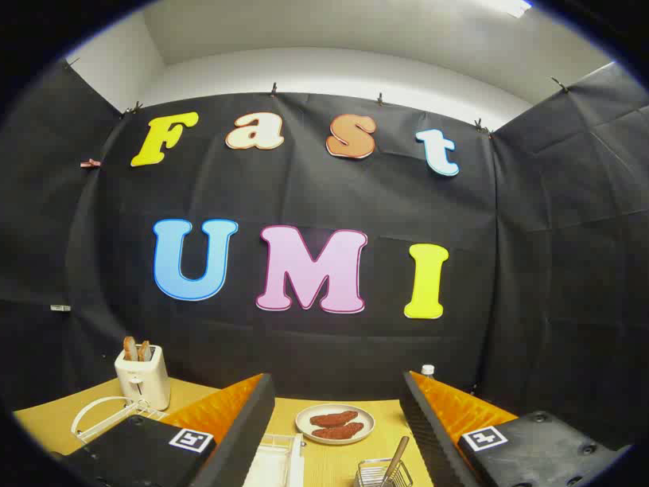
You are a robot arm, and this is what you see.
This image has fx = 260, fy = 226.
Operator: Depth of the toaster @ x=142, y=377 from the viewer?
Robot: 429 millimetres from the camera.
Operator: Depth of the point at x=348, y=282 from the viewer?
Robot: 842 millimetres from the camera.
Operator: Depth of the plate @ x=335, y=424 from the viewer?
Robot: 490 millimetres from the camera.
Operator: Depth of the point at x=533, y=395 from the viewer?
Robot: 520 millimetres from the camera.
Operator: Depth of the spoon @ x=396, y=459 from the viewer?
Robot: 256 millimetres from the camera.
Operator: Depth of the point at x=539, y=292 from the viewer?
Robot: 675 millimetres from the camera.
